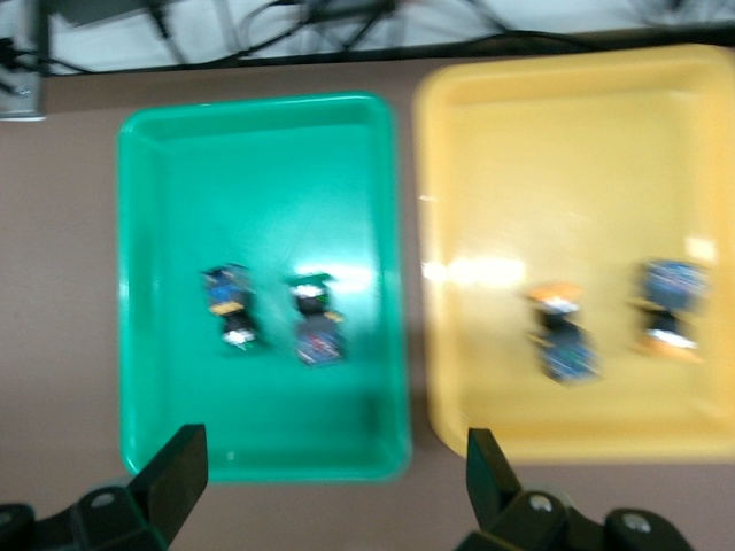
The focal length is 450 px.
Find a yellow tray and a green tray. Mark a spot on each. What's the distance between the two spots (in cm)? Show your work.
Yellow tray: pixel (578, 169), depth ≈ 39.1 cm
Green tray: pixel (277, 188), depth ≈ 41.3 cm
Offset in the image plane ≈ 27.1 cm
Depth offset = 41.3 − 39.1 = 2.2 cm
Straight-line distance = √(offset in the image plane² + depth offset²) = √(27.1² + 2.2²) = 27.2 cm
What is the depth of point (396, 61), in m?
0.411
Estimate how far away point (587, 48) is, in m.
0.398
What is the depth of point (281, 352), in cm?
40.4
